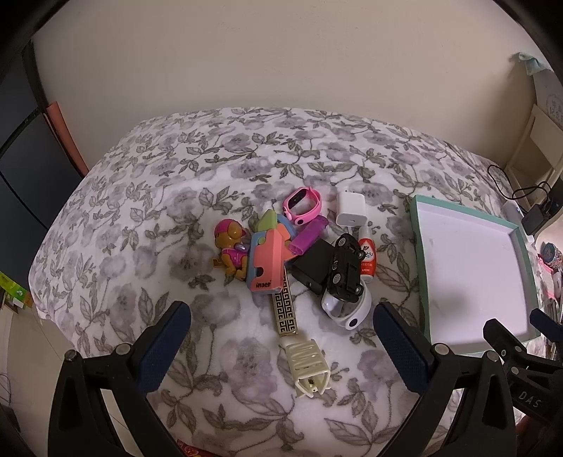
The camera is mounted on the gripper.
The vector from the cream plastic clip at pixel (308, 366) to the gold-and-black patterned bar at pixel (285, 309) has a length of 0.072 m.
Looking at the black toy car at pixel (345, 269) and the cream plastic clip at pixel (308, 366), what sits nearer the lens is the cream plastic clip.
The distance between the lens and the floral bedspread at pixel (141, 197) is 0.357 m.
Comparing the black box at pixel (311, 262) with the white charger plug at pixel (350, 211), the nearer to the camera is the black box.
The pink watch at pixel (302, 206) appears at a camera distance of 0.316 m.
